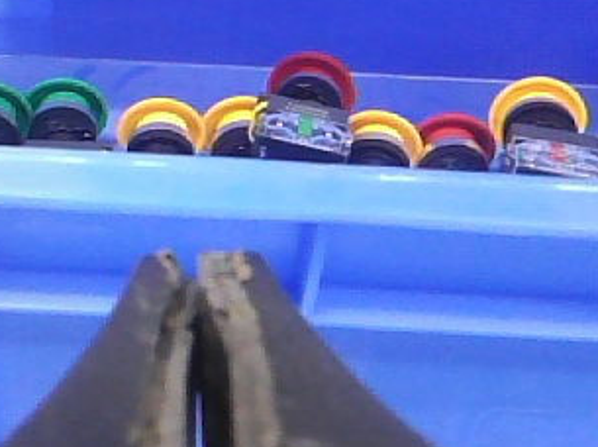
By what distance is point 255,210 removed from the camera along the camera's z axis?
16.4cm

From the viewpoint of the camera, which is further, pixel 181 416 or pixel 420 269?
pixel 420 269

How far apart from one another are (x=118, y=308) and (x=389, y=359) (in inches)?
4.12

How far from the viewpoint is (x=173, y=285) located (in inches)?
4.31

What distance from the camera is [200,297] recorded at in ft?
0.361

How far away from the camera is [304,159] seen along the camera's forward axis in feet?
1.195

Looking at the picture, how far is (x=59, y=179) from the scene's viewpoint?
162 millimetres

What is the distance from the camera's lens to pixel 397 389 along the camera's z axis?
20.6cm

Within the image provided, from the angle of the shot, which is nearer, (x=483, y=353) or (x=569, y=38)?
(x=483, y=353)

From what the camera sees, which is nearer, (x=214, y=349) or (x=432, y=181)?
(x=214, y=349)

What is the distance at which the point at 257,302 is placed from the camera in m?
0.104

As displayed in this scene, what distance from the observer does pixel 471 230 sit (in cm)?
17.1

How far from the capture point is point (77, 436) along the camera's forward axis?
76 mm

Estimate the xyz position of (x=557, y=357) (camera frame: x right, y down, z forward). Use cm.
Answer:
(5.0, 2.6, 20.2)

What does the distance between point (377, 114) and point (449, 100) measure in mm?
96

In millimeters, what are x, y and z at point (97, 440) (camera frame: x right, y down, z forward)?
(-15, 16, 75)

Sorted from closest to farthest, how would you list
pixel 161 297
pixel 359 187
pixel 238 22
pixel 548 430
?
pixel 161 297, pixel 359 187, pixel 548 430, pixel 238 22

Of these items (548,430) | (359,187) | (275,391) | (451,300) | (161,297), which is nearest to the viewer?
(275,391)

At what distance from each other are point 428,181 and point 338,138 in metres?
0.196

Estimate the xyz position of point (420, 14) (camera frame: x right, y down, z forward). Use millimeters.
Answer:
(62, -106, 491)

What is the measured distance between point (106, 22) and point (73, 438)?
426mm

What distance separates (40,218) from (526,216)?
0.277 feet

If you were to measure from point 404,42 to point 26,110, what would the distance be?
205mm
